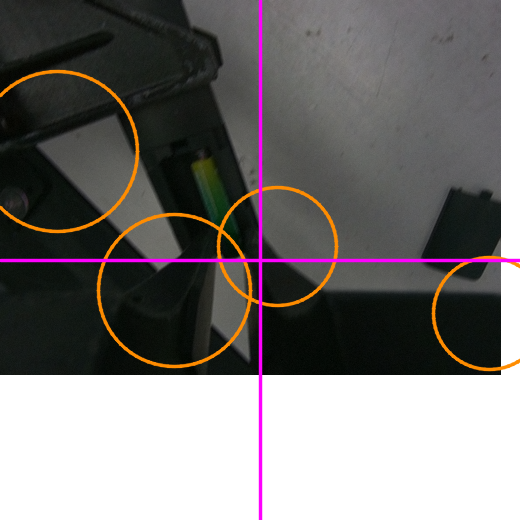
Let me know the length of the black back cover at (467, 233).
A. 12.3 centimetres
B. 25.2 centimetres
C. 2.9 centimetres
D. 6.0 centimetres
D.
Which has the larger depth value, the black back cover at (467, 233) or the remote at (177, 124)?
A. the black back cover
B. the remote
A.
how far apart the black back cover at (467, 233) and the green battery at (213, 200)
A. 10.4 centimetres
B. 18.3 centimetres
B.
